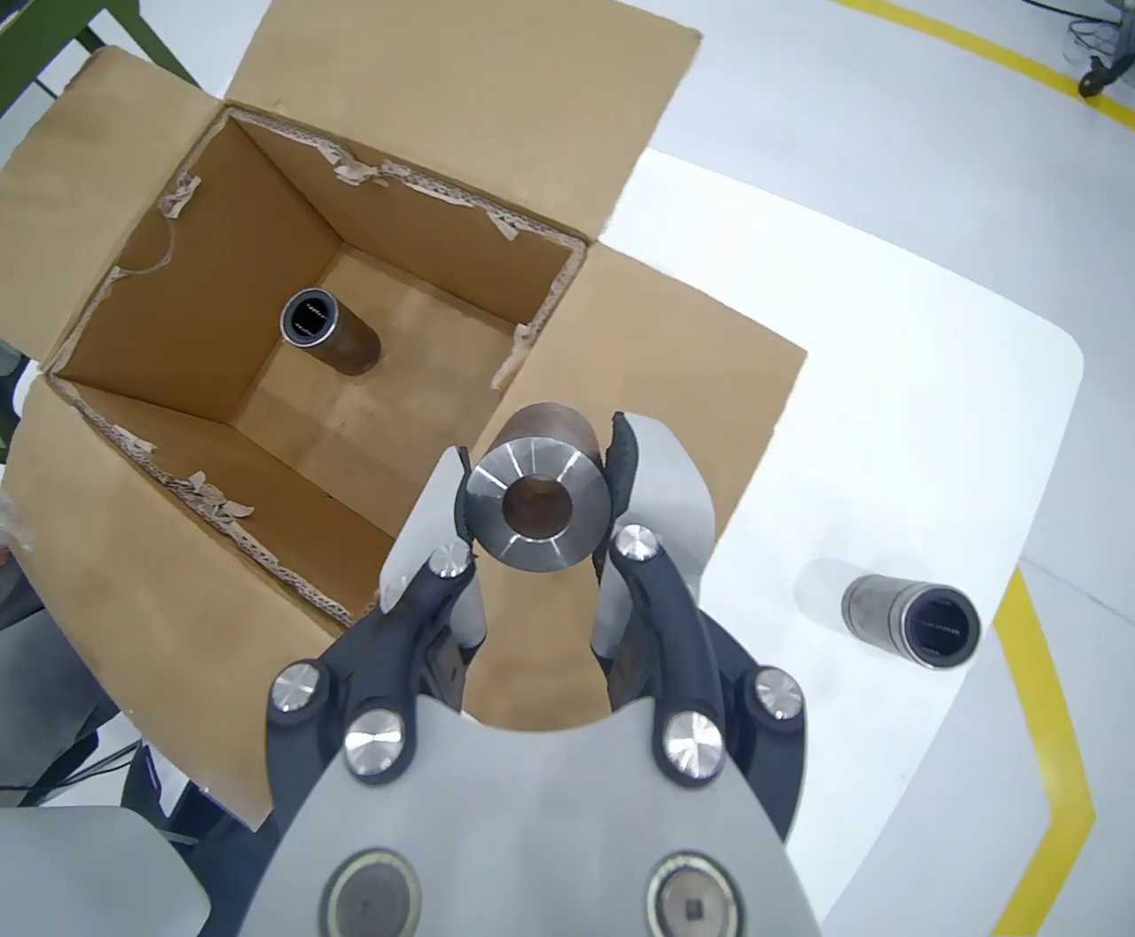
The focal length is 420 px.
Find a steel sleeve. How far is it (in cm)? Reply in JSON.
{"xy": [536, 516], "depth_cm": 10.3}
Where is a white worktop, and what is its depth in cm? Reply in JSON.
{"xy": [875, 474], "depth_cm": 32.1}
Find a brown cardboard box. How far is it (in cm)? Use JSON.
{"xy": [408, 408], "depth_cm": 38.0}
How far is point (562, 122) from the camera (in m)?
0.216
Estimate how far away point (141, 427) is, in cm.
27.5
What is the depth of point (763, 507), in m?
0.331
